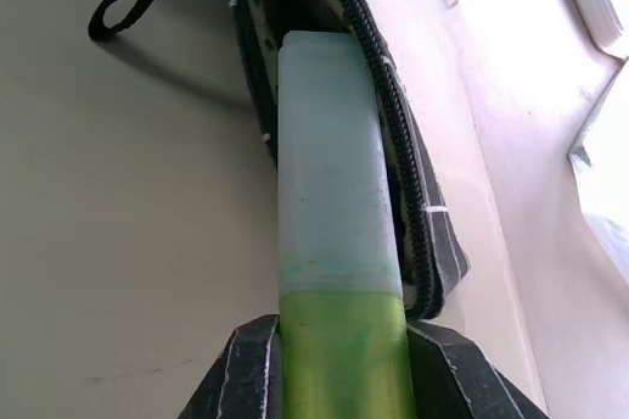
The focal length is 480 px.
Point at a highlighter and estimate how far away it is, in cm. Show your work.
Position in the image: (336, 232)
Edges: (280, 257), (397, 253)
Span in pixels = sqrt((397 - 280)^2 + (257 - 253)^2) = 117 px
Physical span: about 2.4 cm
Distance from the camera = focal length * physical span / span in pixels = 480 * 2.4 / 117 = 9.8 cm
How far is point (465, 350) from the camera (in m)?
0.08
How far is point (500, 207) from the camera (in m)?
0.27
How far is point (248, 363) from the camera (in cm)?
7.6
